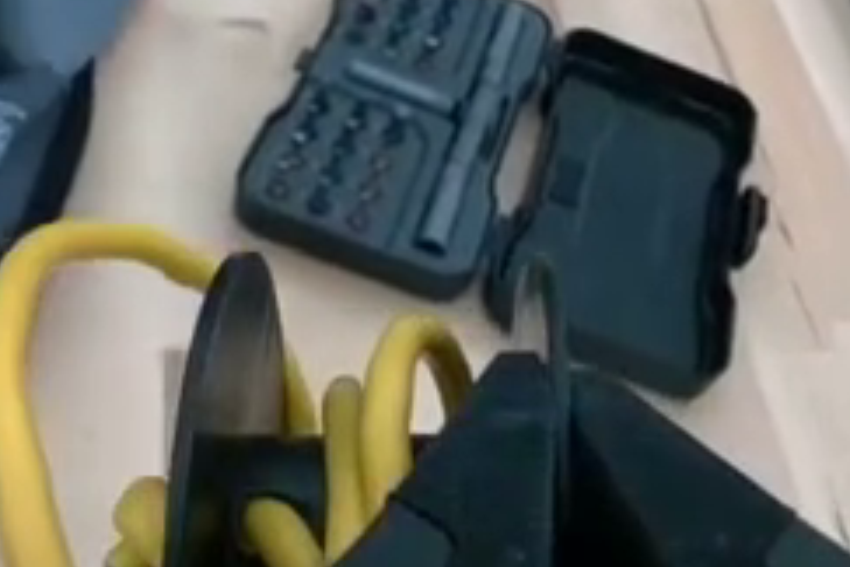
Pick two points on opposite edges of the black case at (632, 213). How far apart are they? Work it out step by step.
True span ~ 8.9 cm
Endpoints: (532, 181), (751, 252)
Span in pixels = sqrt((751 - 532)**2 + (252 - 181)**2) = 230 px
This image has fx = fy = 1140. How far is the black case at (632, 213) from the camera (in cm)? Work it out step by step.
Distance = focal length * true span / span in pixels = 1140 * 8.9 / 230 = 44.1 cm
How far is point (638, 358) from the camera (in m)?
0.401
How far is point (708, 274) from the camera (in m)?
0.439
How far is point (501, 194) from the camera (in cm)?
44.3
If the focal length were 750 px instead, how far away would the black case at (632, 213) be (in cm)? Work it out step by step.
Distance = focal length * true span / span in pixels = 750 * 8.9 / 230 = 29.0 cm
